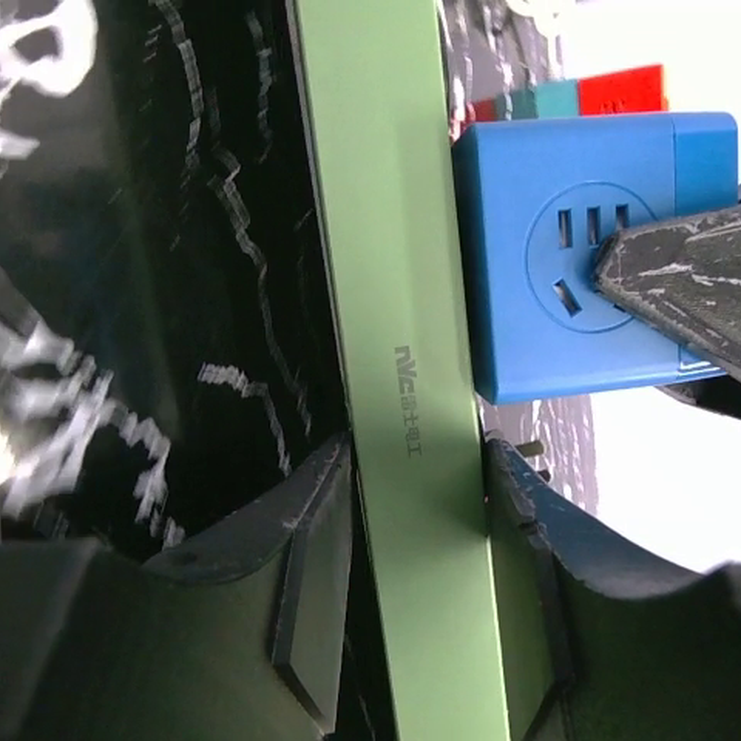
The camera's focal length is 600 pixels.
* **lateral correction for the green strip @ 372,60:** left
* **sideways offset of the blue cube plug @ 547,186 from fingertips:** right 25 mm
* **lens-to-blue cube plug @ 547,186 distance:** 122 mm
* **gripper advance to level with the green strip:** 43 mm
